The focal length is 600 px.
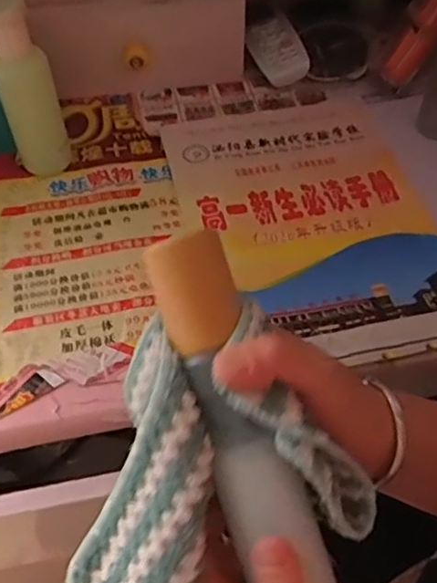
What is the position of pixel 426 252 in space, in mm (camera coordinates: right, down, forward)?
(172, -32, 491)

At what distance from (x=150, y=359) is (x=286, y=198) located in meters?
0.297

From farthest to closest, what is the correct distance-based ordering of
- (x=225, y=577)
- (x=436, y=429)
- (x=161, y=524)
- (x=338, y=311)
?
(x=338, y=311) → (x=436, y=429) → (x=225, y=577) → (x=161, y=524)

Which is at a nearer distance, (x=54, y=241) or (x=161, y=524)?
(x=161, y=524)

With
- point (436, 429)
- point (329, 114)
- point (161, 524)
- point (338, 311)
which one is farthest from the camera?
point (329, 114)

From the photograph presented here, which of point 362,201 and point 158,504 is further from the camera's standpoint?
point 362,201

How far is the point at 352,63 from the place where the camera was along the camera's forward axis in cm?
65.1

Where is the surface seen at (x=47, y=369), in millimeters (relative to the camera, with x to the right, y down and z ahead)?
(-119, 54, 426)

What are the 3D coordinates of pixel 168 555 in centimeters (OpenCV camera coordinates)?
(-2.0, 10.6, 24.6)

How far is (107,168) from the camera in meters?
0.548

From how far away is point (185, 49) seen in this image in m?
0.609

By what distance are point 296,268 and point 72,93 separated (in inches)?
12.66

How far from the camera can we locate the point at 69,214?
514mm

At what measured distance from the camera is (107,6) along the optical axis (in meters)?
0.567

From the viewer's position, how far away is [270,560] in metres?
0.251

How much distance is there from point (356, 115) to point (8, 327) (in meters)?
0.386

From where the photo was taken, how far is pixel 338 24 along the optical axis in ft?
2.177

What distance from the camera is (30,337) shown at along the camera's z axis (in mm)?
444

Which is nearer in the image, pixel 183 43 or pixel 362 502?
pixel 362 502

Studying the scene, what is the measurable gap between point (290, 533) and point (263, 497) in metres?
0.020

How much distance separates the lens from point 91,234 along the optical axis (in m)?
0.503

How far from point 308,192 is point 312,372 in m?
0.296

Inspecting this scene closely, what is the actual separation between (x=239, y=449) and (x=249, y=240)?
25.1 centimetres
